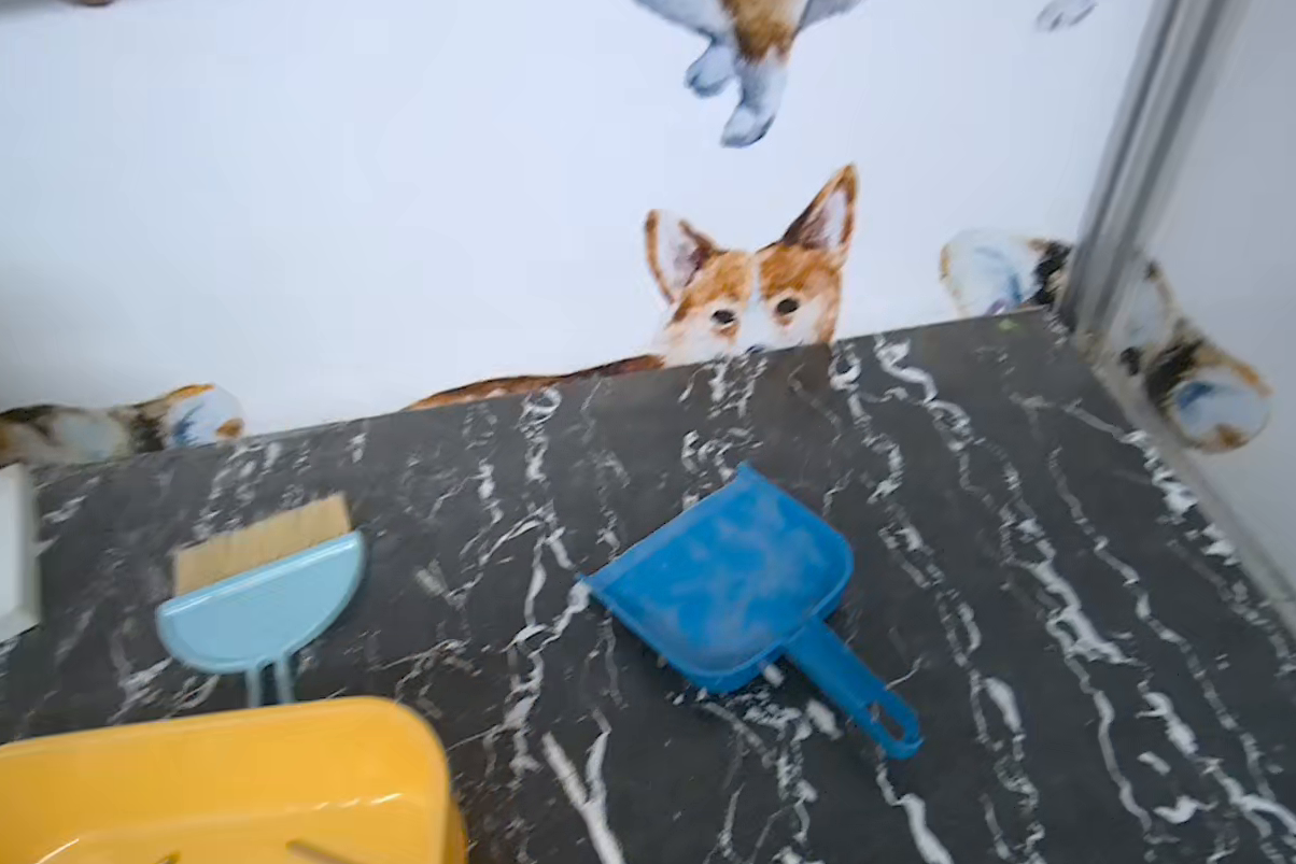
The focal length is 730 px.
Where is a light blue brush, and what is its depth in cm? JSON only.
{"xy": [264, 583], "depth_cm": 44.9}
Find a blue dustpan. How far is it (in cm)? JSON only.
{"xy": [731, 583], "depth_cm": 40.7}
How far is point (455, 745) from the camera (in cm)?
37.2
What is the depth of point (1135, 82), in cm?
47.5
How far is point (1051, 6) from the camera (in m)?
0.448
